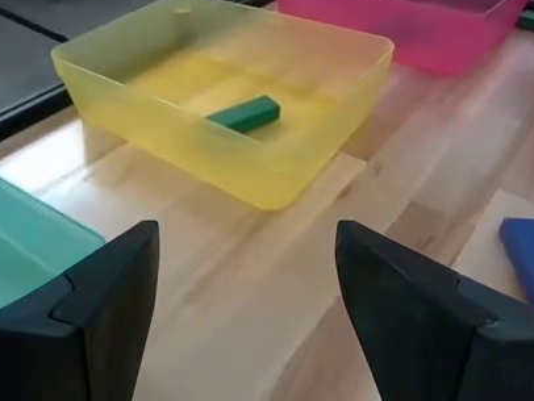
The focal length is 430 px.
Going straight from the yellow tray at 200,53 to the green block at 255,112 covers 0.16 m.
Of the yellow tray at 200,53 and the green block at 255,112, the one nearer the lens is the green block.
Side to side, the width of the yellow tray at 200,53 is about 0.26 m.
